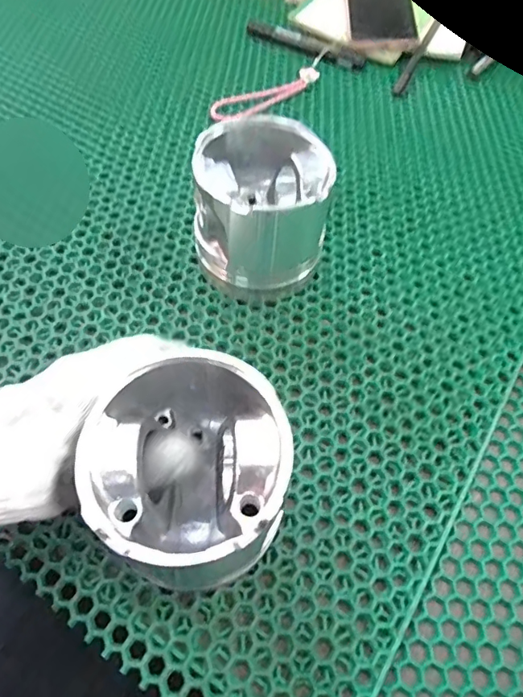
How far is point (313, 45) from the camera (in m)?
0.540
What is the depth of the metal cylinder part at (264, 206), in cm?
35.1
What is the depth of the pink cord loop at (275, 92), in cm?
50.5
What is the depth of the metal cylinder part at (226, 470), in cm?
25.1
